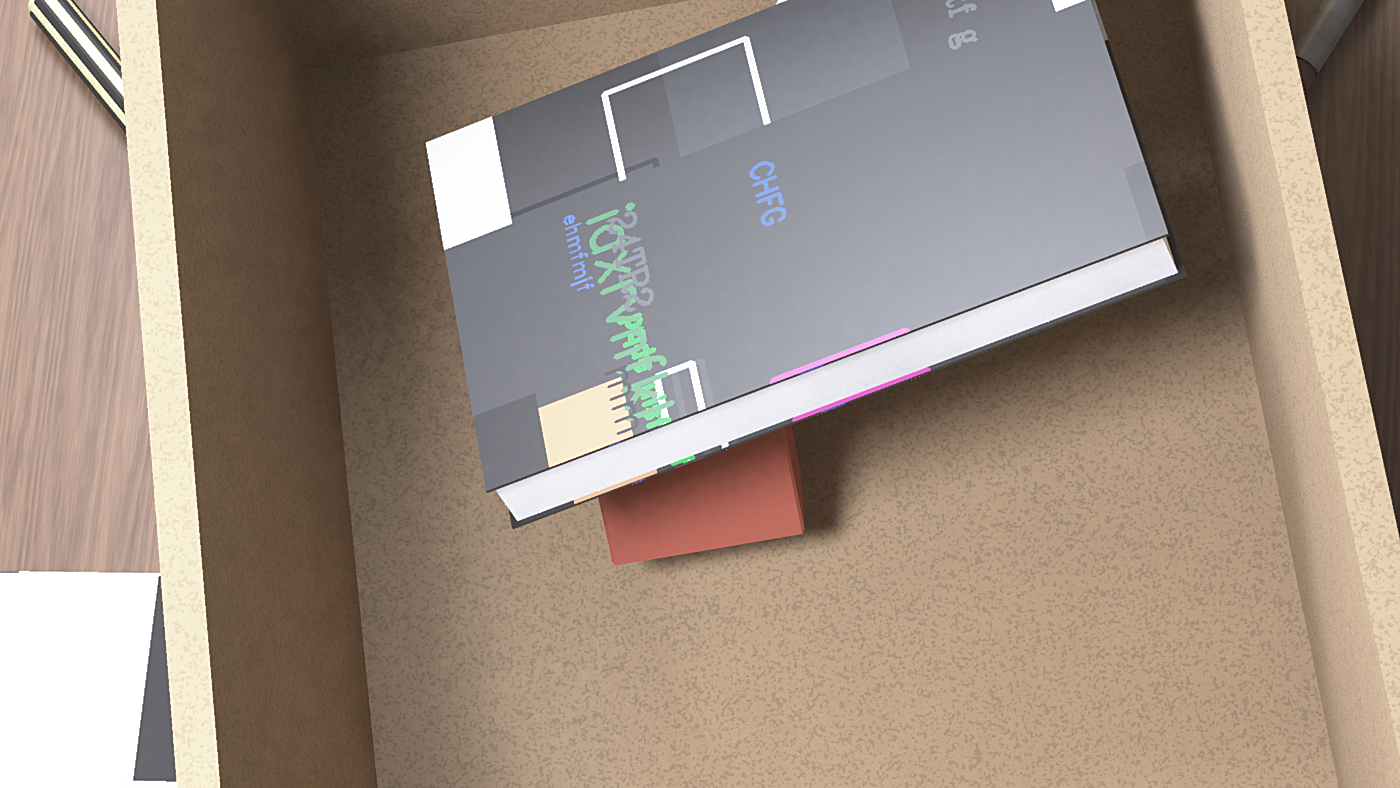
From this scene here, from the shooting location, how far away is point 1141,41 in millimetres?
1270

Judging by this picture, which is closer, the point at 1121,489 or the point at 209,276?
the point at 209,276

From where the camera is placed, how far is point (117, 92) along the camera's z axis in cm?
130.0

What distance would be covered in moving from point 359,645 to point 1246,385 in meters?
0.278

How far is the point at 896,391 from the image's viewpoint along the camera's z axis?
4.047 ft

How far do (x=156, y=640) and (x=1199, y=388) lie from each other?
1.066 ft

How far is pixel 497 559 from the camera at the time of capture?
1.229m

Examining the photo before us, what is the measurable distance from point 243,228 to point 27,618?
167 mm

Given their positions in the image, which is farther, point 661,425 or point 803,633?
point 803,633

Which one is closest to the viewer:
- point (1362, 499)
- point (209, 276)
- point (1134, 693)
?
point (1362, 499)

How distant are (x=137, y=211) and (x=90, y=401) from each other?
237mm

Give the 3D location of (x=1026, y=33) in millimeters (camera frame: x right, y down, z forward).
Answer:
(92, -102, 1139)

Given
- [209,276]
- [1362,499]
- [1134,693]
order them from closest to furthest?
[1362,499] → [209,276] → [1134,693]

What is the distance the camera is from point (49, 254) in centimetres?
129.6

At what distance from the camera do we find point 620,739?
1.201 meters

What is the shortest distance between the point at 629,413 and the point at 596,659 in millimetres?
127

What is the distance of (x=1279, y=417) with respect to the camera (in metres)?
1.147

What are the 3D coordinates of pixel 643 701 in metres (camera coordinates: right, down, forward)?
(-0.017, 0.092, 1.205)

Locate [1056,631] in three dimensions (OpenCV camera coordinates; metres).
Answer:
(0.105, 0.070, 1.196)

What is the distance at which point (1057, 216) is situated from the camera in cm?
109.6

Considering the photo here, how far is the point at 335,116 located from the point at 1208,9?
0.301m

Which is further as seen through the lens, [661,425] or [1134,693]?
[1134,693]

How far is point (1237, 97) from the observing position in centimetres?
109.6
